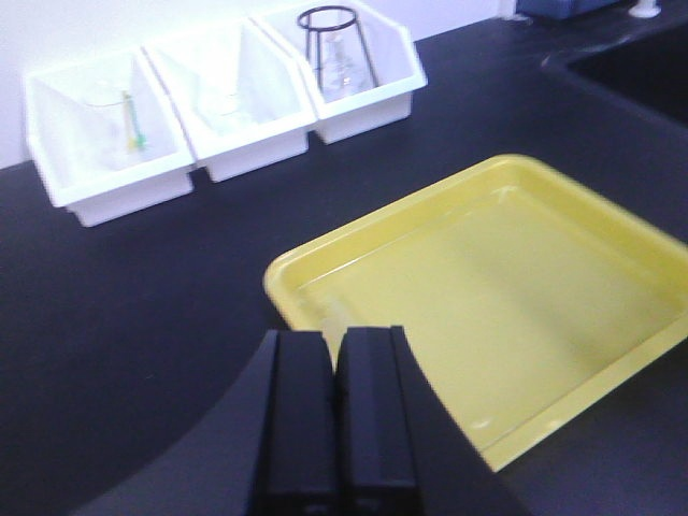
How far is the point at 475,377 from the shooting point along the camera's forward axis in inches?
16.70

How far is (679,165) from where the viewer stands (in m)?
0.60

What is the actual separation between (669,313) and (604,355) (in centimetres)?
7.4

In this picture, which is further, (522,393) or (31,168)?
(31,168)

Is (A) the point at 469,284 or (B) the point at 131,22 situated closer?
(A) the point at 469,284

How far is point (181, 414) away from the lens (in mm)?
433

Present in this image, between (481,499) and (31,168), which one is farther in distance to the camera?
(31,168)

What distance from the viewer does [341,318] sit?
0.48 metres

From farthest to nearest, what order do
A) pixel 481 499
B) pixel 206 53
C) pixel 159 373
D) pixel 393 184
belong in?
pixel 206 53
pixel 393 184
pixel 159 373
pixel 481 499

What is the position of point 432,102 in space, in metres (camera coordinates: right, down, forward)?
(0.146, -0.192, 0.761)

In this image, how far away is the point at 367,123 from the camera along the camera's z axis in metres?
0.71

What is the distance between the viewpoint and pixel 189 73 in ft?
2.52

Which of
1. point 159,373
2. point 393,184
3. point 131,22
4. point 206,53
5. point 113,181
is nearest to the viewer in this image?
point 159,373

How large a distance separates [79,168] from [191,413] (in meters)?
0.42

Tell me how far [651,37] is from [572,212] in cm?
52.0

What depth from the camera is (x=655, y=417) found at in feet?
1.26

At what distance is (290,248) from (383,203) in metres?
0.12

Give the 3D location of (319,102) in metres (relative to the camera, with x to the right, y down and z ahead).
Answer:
(-0.014, -0.165, 0.650)

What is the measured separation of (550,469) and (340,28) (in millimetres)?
542

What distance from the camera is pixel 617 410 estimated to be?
39.2cm

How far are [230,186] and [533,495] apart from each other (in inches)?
18.30

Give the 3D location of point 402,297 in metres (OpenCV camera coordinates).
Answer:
(0.067, 0.058, 0.495)

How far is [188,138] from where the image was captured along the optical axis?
60.9 centimetres
